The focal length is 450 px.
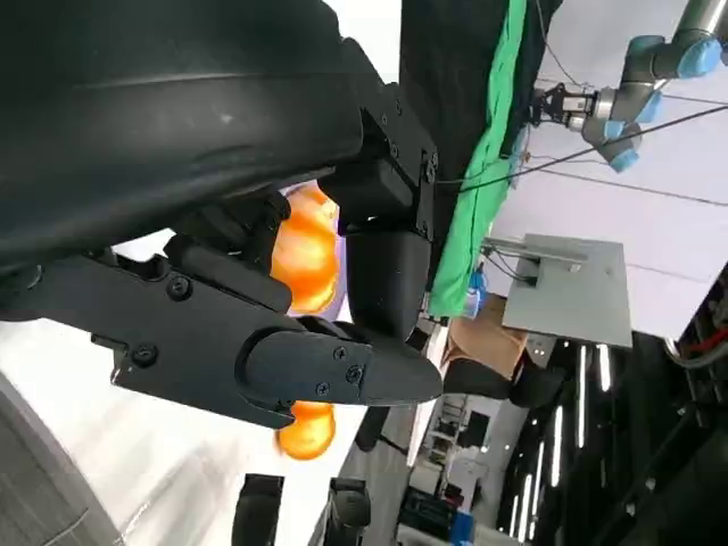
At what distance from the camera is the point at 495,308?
4.868 ft

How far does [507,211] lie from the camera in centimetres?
233.9

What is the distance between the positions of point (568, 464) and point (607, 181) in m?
4.305

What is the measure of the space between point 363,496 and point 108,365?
0.228m

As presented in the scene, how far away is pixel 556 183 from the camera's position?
7.098ft

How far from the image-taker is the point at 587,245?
1.613 meters

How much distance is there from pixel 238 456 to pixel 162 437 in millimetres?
122

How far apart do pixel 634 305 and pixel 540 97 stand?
158.6 cm

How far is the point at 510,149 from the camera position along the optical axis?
1.153m

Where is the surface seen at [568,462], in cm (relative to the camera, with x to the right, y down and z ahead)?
(232.6, 221.3, 521.5)

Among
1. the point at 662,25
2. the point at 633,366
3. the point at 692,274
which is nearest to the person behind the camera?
the point at 662,25

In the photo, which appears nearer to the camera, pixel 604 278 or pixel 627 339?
pixel 627 339

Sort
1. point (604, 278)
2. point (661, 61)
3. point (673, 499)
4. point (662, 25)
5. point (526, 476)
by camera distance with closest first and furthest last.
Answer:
point (661, 61), point (604, 278), point (662, 25), point (673, 499), point (526, 476)

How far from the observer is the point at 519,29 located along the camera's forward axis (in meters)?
0.757

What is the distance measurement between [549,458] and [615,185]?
4.318 m

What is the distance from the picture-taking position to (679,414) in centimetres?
379.0

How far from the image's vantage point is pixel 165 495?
296 mm

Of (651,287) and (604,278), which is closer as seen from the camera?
(604,278)

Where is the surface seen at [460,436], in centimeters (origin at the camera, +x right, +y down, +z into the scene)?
(113.3, 203.7, 561.4)

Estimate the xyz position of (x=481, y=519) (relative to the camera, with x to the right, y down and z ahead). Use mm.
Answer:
(1370, 3008, 5443)

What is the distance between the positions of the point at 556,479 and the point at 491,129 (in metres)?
5.480

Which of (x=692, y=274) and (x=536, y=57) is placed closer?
(x=536, y=57)

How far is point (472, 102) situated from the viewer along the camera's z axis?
2.499 feet
